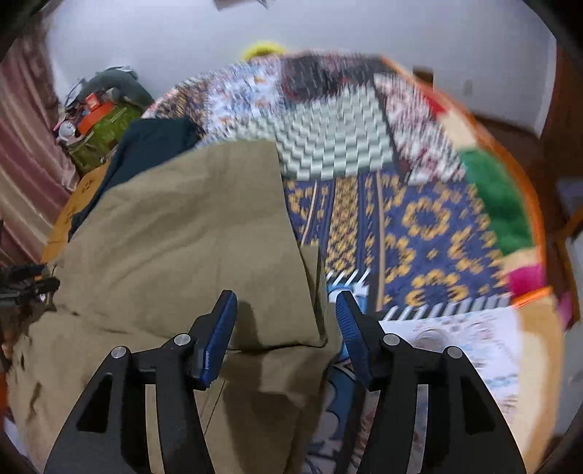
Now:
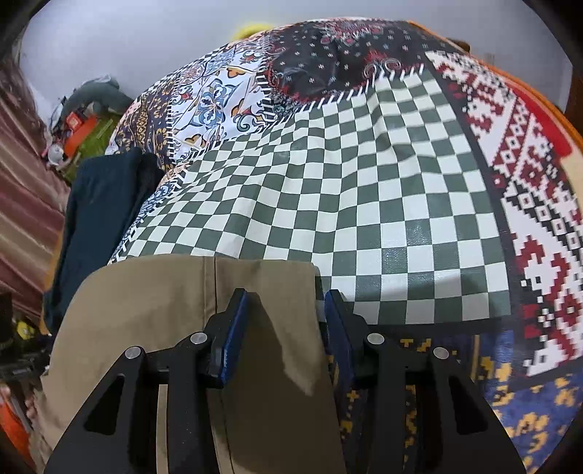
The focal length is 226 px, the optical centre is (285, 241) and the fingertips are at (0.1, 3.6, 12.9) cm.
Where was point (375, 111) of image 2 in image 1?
[339, 106]
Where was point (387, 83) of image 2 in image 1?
[348, 93]
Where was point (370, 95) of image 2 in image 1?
[338, 98]
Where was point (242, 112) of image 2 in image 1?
[263, 104]
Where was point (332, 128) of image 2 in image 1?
[316, 115]
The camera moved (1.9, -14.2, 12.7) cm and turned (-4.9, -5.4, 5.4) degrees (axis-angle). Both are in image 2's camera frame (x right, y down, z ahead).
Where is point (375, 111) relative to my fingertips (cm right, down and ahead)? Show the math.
Same point in image 1: (339, 106)
Lens distortion: too large to triangulate
Estimated depth ≈ 15.1 cm
Right of the camera ≈ 7.4 cm
Down from the camera ≈ -10.6 cm
Offset = (right, down, depth) - fingertips = (7.4, -10.6, 15.1) - (0.1, 3.6, 12.9) = (7.3, -14.2, 2.2) cm
Would the fingertips close on that exact spot? no
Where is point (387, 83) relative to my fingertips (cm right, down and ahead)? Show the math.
Same point in image 1: (348, 93)
Lens distortion: too large to triangulate
Estimated depth ≈ 14.6 cm
Right of the camera ≈ 9.0 cm
Down from the camera ≈ -13.9 cm
Offset = (right, down, depth) - fingertips = (9.0, -13.9, 14.6) - (0.1, 3.6, 12.9) = (8.9, -17.5, 1.7) cm
Would the fingertips close on that exact spot? no
